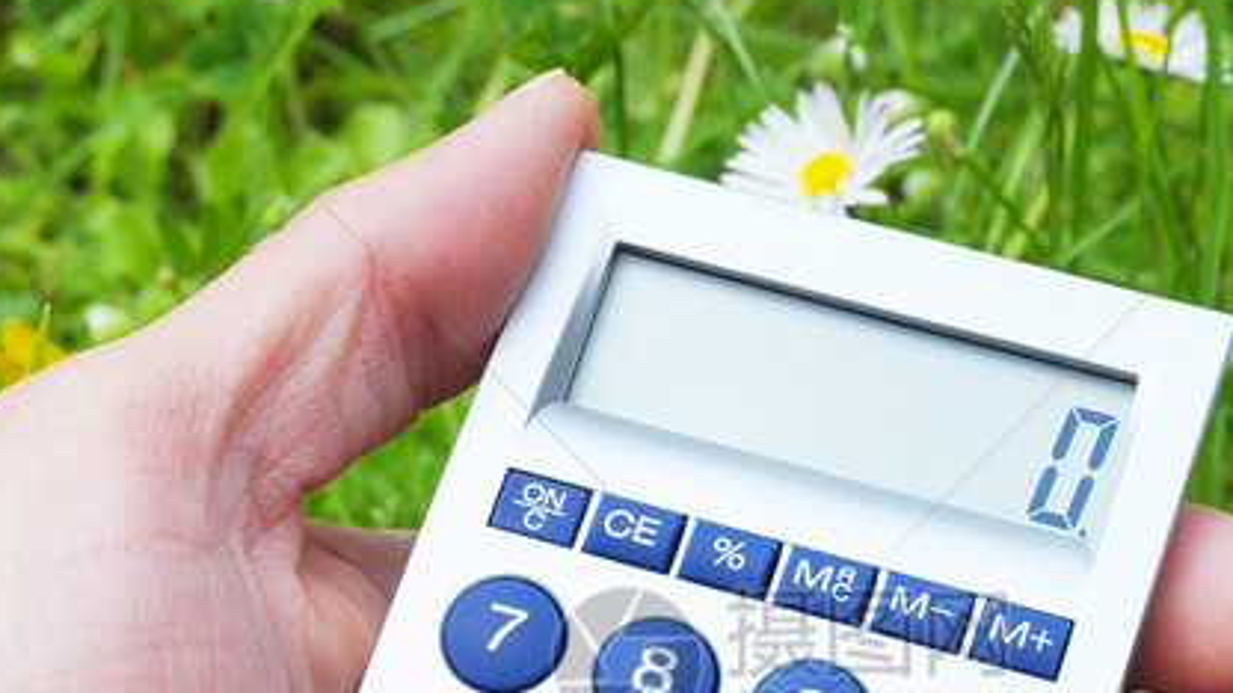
Input: depth from camera for the calculator display screen
Output: 34.4 cm
Input: i need the depth for pixel (312, 626)
Output: 35.2 cm
Input: Estimate the true distance between the calculator display screen located at (855, 398) and pixel (312, 626).
Output: 6.3 cm
Input: Give me the depth of pixel (140, 433).
Output: 33.6 cm
Input: Looking at this photo, what's the depth of pixel (926, 528)?
Output: 33.9 cm
Input: Report the depth value at pixel (955, 661).
Output: 33.6 cm
